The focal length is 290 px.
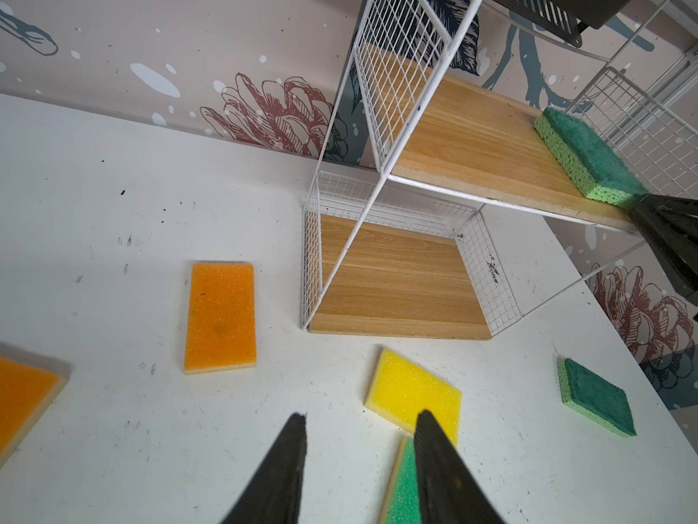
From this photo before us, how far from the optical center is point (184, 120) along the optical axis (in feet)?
1.684

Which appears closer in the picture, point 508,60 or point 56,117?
point 56,117

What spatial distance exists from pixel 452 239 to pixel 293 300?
0.334 m

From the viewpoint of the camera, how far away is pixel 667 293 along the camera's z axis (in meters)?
0.578

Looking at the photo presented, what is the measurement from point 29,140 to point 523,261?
839 millimetres

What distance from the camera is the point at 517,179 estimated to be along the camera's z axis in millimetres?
239

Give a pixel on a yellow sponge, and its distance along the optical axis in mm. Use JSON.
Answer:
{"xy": [414, 394], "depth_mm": 357}

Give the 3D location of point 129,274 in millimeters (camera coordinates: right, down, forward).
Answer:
(-247, 13, 342)

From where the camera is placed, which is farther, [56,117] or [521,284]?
[521,284]

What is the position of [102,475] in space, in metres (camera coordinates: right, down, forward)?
(-0.201, 0.163, 0.251)

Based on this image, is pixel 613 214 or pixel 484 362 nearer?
pixel 613 214

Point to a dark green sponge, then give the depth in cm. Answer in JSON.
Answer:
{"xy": [597, 394], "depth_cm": 45.9}

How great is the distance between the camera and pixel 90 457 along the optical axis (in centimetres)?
25.4

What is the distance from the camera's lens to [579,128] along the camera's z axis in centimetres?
30.4

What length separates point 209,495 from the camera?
0.265 meters

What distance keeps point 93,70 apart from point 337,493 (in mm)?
615

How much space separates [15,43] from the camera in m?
0.403

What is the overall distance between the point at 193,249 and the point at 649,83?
36.05 inches

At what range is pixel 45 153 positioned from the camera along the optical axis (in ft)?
1.273
